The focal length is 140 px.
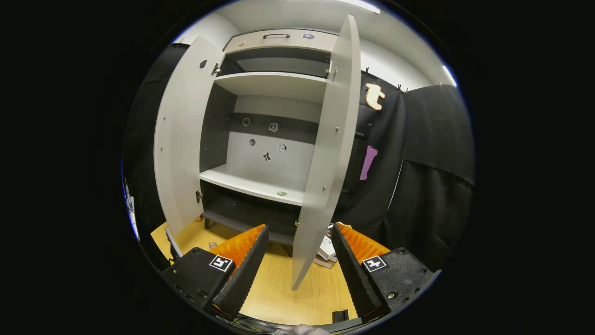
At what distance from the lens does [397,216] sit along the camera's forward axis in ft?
2.772

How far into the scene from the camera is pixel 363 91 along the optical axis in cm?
73.8

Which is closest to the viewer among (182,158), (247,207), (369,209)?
(182,158)

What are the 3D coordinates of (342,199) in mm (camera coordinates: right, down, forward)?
(334, 178, 1001)

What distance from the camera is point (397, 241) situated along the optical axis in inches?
30.03

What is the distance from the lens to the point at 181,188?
39.4 centimetres

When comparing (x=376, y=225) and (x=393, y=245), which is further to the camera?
(x=376, y=225)

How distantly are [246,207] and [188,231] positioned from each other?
0.383 meters

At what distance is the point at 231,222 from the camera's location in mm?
548

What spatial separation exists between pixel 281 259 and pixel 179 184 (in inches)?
21.85

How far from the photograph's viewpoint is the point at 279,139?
685mm

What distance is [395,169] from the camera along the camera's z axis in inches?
34.81

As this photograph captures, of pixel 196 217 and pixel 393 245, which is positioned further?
pixel 393 245

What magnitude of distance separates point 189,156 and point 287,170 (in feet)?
1.626

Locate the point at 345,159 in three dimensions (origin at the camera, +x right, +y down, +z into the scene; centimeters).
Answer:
(6.1, -2.7, 17.2)

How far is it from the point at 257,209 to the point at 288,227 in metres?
0.199

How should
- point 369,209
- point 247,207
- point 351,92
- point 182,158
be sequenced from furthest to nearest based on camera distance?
1. point 369,209
2. point 247,207
3. point 182,158
4. point 351,92

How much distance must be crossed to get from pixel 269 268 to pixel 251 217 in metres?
0.296

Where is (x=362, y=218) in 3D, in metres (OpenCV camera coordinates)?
(0.537, 0.375, 1.038)

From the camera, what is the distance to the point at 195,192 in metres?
0.495

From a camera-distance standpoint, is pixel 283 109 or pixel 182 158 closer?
pixel 182 158

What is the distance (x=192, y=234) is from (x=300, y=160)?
0.721 m

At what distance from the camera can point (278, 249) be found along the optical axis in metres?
0.586
